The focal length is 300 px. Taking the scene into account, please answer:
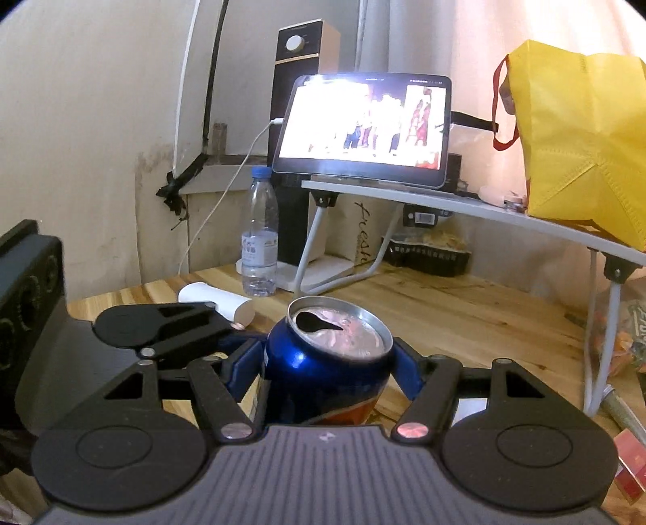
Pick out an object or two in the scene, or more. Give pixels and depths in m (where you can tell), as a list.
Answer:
- blue can (327, 364): 0.117 m
- clear water bottle (261, 230)
- white raised stand (444, 204): 0.289 m
- white roll (218, 301)
- wooden worktop (464, 319): 0.491 m
- yellow bag (586, 154)

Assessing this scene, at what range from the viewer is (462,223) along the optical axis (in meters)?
0.707

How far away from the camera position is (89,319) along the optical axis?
377 millimetres

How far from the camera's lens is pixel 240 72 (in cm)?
56.6

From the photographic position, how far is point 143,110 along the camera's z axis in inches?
17.77

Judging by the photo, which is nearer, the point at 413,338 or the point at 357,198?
the point at 413,338

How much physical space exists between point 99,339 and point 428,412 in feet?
0.527

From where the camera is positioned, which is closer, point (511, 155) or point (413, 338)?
point (413, 338)

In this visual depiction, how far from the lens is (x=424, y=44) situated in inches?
24.32

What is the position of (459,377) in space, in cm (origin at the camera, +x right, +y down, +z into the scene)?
(4.2, 3.2, 8.3)

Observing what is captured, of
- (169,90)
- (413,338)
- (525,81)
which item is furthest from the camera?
(169,90)

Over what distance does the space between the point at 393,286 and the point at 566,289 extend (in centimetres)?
44.0

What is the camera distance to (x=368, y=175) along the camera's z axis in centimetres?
37.0

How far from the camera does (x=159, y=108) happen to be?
1.553ft

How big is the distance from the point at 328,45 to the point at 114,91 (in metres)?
0.436

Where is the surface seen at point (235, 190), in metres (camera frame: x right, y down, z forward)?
(-0.210, -0.196, 0.660)

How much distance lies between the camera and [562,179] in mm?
219

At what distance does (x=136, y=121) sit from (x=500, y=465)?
0.668 m
